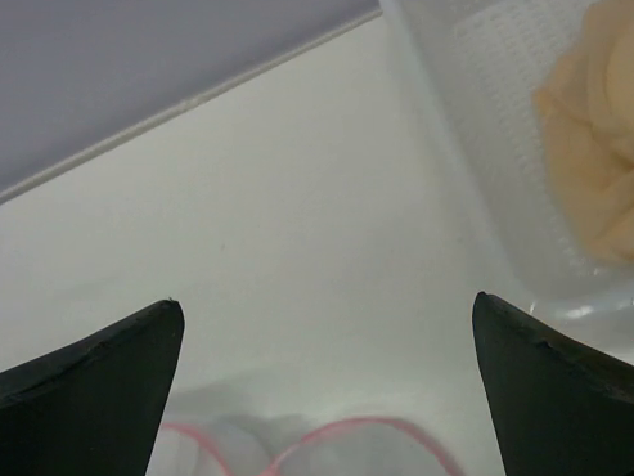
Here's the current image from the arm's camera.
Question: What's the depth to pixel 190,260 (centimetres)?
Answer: 53.0 centimetres.

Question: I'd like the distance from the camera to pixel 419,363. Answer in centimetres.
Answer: 38.9 centimetres.

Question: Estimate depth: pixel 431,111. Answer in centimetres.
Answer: 32.5 centimetres.

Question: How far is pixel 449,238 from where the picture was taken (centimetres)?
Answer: 41.0 centimetres.

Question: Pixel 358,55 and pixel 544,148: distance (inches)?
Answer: 8.8 inches.

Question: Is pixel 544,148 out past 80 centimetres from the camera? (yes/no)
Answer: No.

